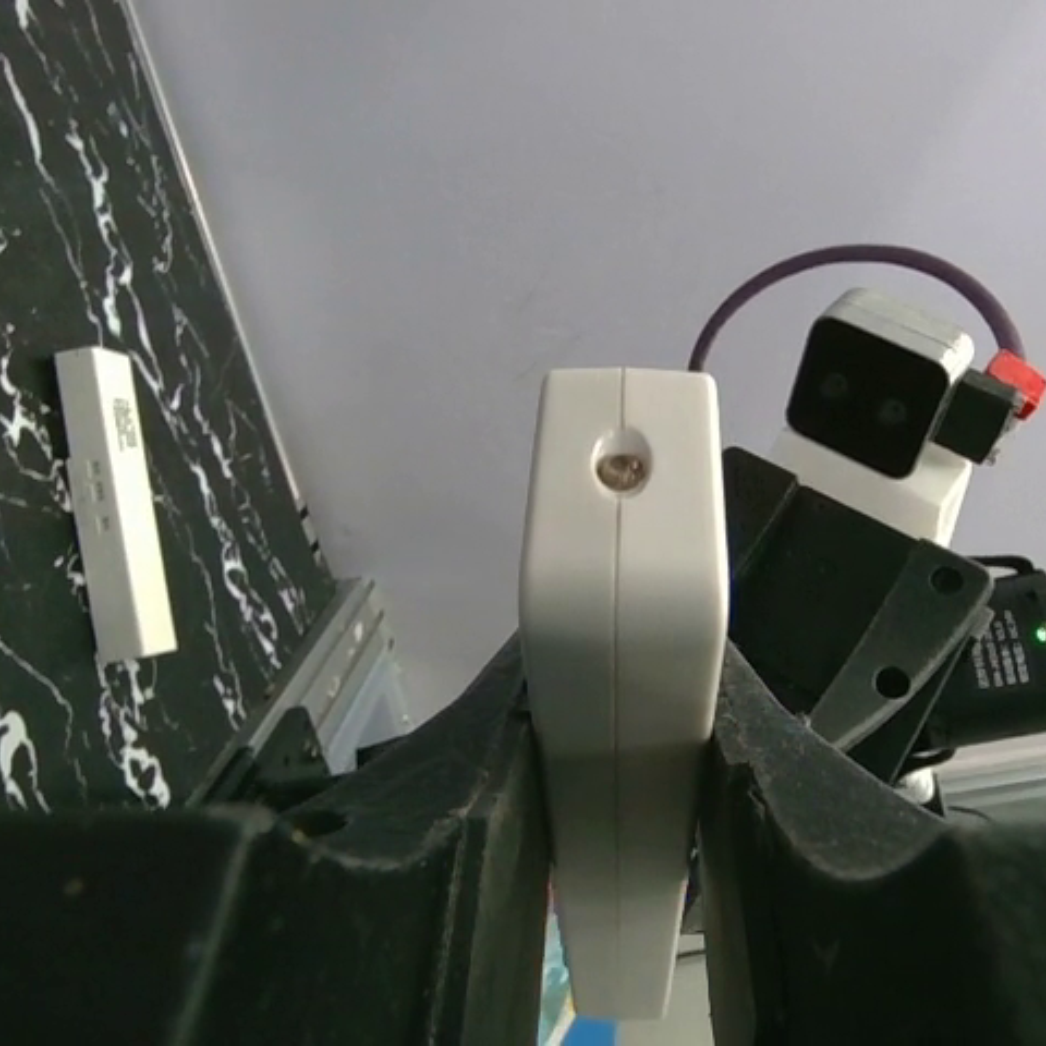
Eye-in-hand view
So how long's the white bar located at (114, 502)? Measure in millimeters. 151 millimeters
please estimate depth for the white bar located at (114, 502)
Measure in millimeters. 448 millimeters
